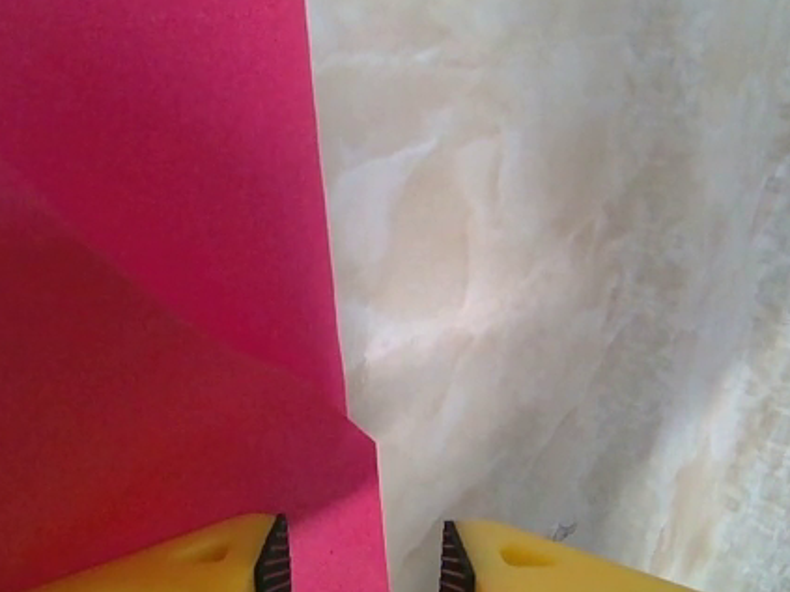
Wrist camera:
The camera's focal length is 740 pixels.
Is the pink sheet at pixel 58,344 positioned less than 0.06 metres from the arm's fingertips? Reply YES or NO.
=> YES.
